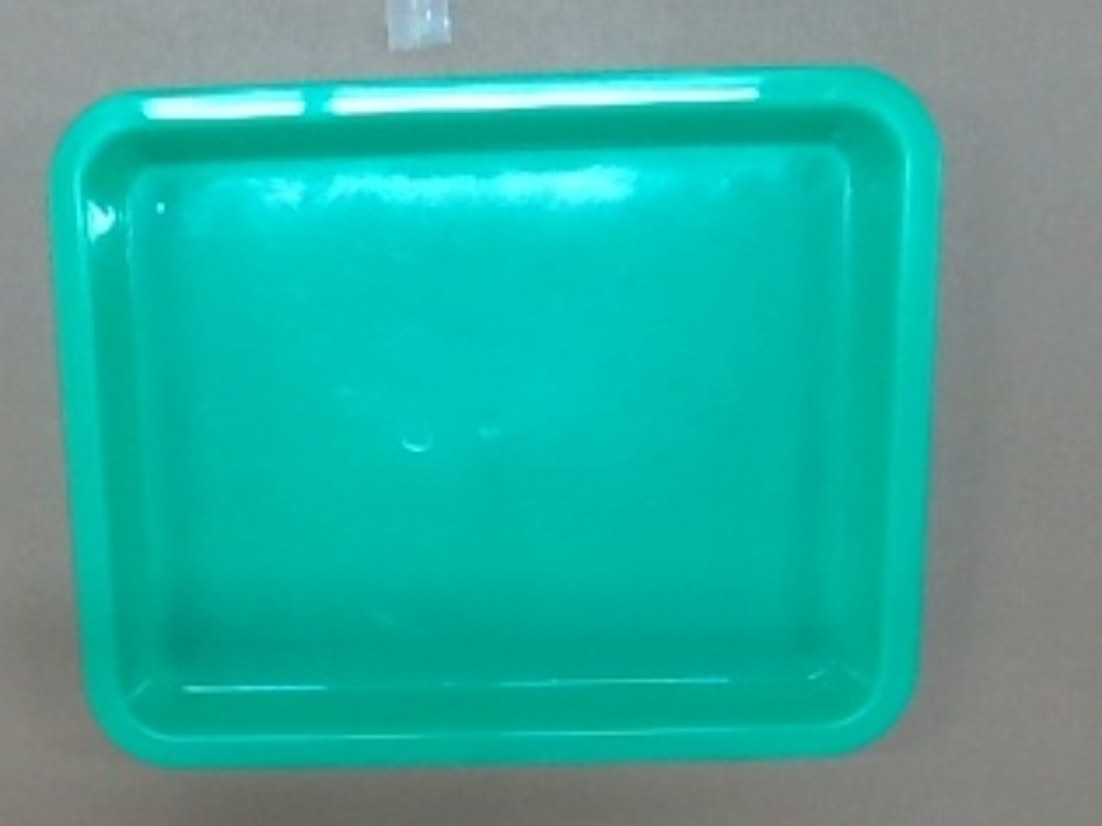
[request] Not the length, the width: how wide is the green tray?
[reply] Best guess: 13.1 inches.
